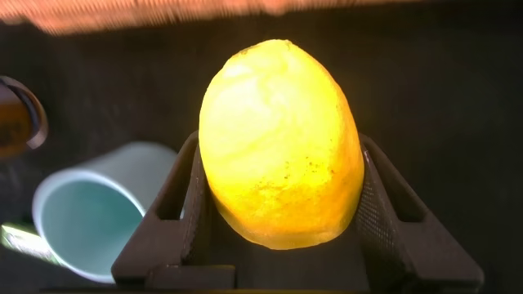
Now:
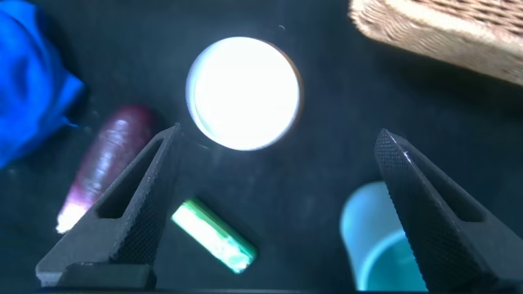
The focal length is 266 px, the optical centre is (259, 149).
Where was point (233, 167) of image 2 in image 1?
[31, 185]
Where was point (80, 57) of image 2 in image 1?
out of view
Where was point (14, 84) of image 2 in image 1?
out of view
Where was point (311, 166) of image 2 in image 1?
[83, 159]
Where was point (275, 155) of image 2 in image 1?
[53, 162]
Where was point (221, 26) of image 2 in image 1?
out of view
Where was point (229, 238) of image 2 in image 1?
hidden
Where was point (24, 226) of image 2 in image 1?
out of view
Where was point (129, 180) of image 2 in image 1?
on the gripper
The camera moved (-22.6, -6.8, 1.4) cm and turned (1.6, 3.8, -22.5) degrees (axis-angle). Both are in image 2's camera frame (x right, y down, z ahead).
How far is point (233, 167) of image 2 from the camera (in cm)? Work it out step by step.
Same point in image 1: (31, 185)
Lens distortion: small
Corrected for the turn = (31, 185) rotated by (-1.6, -3.8, 22.5) degrees = (1, 96)
Parallax in x = 1 - 233 = -232 px
Pixels from centre = 1 - 259 = -258 px
Depth = (focal length * move right - pixels from centre * move ahead) / parallax = (266 * (-22.6) - (-258) * 1.4) / (-232) = (-6011.6 - (-361.2)) / (-232) = -5650.4 / (-232) = 24.4 cm
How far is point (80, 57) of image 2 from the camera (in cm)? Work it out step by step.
Same point in image 1: out of view, so can't triangulate
Estimated depth ≈ 23.8 cm
